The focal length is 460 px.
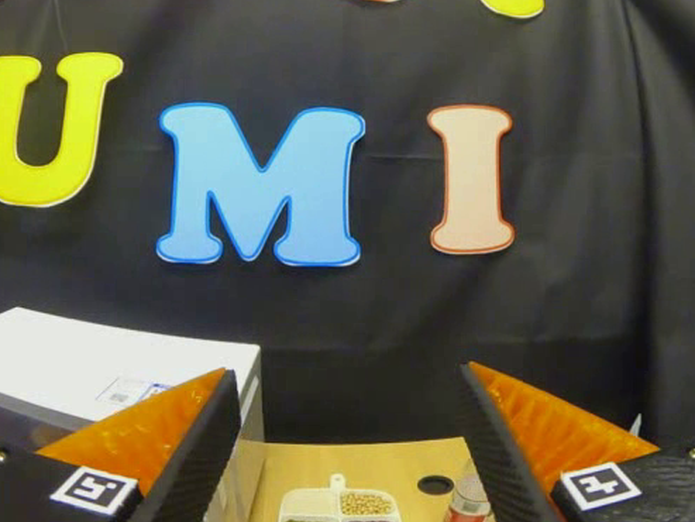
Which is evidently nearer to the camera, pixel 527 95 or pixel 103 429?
pixel 103 429

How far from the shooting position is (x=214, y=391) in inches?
5.45

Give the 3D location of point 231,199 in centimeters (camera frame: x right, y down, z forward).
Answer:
(-18.9, -11.0, 71.1)

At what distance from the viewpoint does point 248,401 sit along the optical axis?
1.665 feet

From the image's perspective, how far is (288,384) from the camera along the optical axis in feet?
2.550

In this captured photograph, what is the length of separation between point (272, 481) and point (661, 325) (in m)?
0.713

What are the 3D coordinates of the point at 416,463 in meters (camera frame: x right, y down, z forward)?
(0.109, 0.377, 0.658)

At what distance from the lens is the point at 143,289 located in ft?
2.345

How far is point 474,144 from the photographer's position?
742mm

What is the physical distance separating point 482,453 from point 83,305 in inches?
30.33

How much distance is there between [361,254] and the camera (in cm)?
75.6

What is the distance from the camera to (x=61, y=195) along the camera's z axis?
2.159ft

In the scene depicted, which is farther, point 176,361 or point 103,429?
point 176,361

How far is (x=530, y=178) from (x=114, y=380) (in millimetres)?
746

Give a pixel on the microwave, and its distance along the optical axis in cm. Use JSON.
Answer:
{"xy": [75, 374], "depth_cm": 41.7}

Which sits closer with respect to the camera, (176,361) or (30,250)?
(176,361)

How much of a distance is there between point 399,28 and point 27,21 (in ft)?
2.390

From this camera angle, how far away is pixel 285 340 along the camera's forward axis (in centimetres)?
76.3
